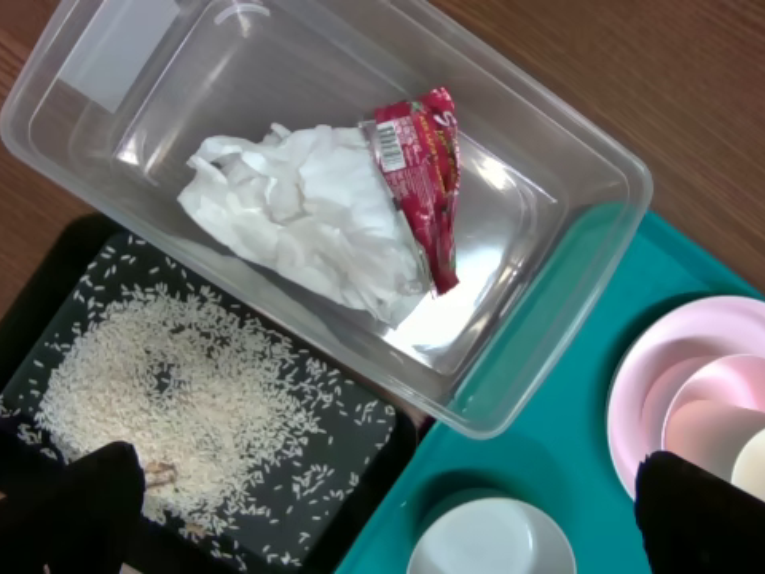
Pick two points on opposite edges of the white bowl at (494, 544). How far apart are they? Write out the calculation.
True span ~ 10.7 cm
Edge pixels: (421, 535), (566, 535)
Span in pixels = 566 - 421 = 145 px
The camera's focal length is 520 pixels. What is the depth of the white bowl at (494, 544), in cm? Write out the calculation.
Depth = focal length * true span / span in pixels = 520 * 10.7 / 145 = 38.4 cm
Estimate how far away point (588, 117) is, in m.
0.40
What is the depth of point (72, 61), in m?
0.28
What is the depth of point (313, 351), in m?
0.38
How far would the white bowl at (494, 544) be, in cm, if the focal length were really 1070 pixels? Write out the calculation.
Depth = focal length * true span / span in pixels = 1070 * 10.7 / 145 = 79.0 cm
